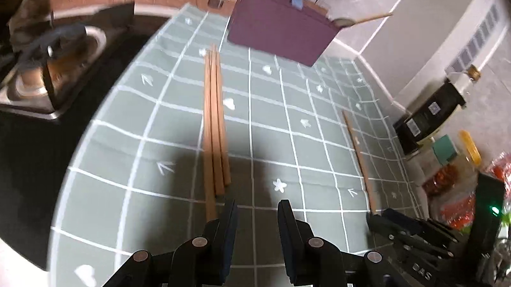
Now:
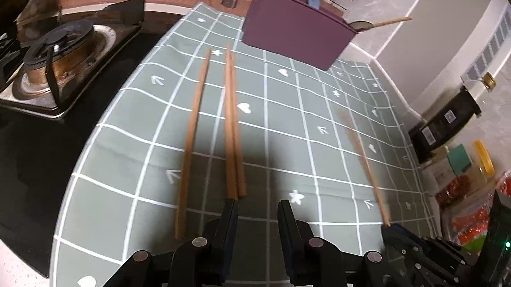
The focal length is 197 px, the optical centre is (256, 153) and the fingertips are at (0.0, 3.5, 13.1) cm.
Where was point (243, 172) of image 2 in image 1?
[228, 163]
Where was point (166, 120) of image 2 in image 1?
[156, 116]
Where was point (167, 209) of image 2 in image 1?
[159, 199]
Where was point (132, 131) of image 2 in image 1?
[124, 127]
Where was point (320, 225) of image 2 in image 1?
[304, 212]
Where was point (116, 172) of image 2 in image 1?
[110, 166]
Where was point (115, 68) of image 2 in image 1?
[106, 69]
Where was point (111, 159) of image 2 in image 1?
[105, 154]
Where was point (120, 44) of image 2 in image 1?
[111, 46]
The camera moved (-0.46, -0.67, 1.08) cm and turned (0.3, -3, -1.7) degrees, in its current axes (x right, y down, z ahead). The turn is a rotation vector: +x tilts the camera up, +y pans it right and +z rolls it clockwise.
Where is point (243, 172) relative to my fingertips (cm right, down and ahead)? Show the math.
Match in image 1: (228, 163)
Lens distortion: small
With the camera's turn undone = (228, 163) rotated by (-0.3, 3, 1.7) degrees = (238, 163)
Disparity in y = 163 − 172 = -9 px, too small to triangulate
Depth ≈ 16.2 cm
Right of the camera = (x − centre x) × depth / focal length = (243 − 256) × 16.2 / 197 = -1.1 cm
Down from the camera = (y − centre y) × depth / focal length = (172 − 153) × 16.2 / 197 = 1.6 cm
From the fingertips = (right, down, depth) − fingertips = (-1.1, 1.6, 16.2) − (0.0, 3.5, 13.1) = (-1.1, -1.9, 3.1) cm
Is that point where the fingertips would close? no
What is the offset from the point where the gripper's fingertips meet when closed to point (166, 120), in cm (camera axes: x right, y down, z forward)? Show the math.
Match in image 1: (156, 116)
Lens distortion: too large to triangulate
Depth ≈ 16.1 cm
Right of the camera ≈ -8.0 cm
Down from the camera ≈ -3.0 cm
From the fingertips = (right, down, depth) − fingertips = (-8.0, -3.0, 16.1) − (0.0, 3.5, 13.1) = (-8.0, -6.5, 3.0) cm
Is that point where the fingertips would close? no
